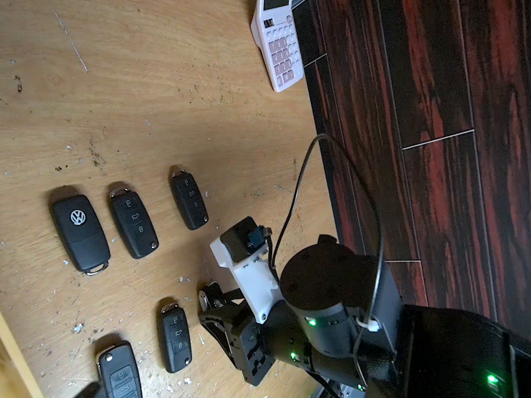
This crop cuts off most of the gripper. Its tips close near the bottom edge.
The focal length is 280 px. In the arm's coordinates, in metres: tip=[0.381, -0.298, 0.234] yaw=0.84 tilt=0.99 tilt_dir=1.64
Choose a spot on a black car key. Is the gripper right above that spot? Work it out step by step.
Black car key: pixel (118, 369)
Spot straight below the gripper: (48, 330)
Offset right in the picture ≈ 0.059 m
Offset up in the picture ≈ -0.039 m
Picture right, in the arm's axes = (cos(yaw), sin(yaw)) = (cos(0.84), sin(0.84)) = (0.667, 0.745)
Picture up, in the arm's axes = (-sin(yaw), cos(yaw)) = (-0.745, 0.667)
Move = offset right × picture right + offset up × picture up = 0.059 × (0.667, 0.745) + (-0.039) × (-0.745, 0.667) = (0.068, 0.018) m
Target = tip + move = (0.381, -0.298) + (0.068, 0.018) = (0.449, -0.280) m
Distance to move = √(0.068² + 0.018²) = 0.070 m
Lined up (within 0.02 m)? 0.070 ≥ 0.02, so no
